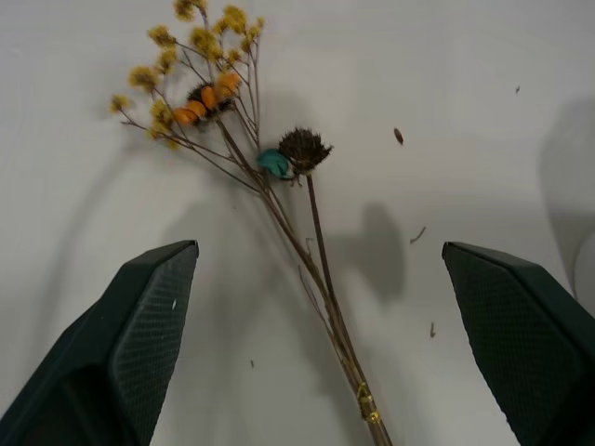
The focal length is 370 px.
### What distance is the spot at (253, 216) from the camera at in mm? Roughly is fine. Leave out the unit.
189

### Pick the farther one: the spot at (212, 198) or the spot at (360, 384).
spot at (212, 198)

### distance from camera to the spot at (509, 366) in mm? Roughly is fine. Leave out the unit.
73

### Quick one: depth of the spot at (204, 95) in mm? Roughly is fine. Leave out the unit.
190

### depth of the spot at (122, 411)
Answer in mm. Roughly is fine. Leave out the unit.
62

